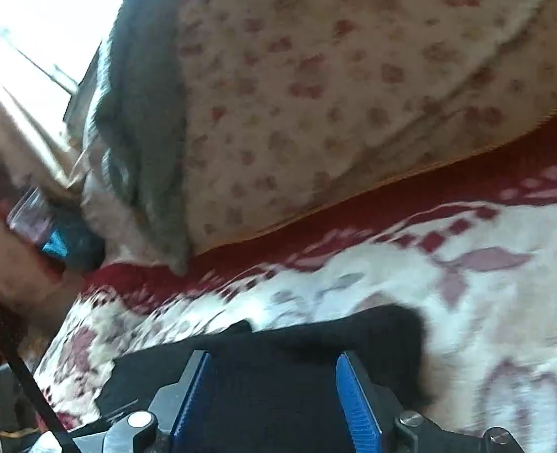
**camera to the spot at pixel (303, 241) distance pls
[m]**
The depth is 0.422 m.

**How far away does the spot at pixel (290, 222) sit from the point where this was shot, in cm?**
Looks like 49.2 cm.

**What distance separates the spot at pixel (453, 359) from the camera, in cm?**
Roughly 15.3 cm from the viewpoint.

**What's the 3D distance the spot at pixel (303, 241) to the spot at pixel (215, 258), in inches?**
8.8 in

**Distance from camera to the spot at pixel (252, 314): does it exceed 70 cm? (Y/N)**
N.

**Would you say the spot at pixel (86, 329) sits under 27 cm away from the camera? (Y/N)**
N.

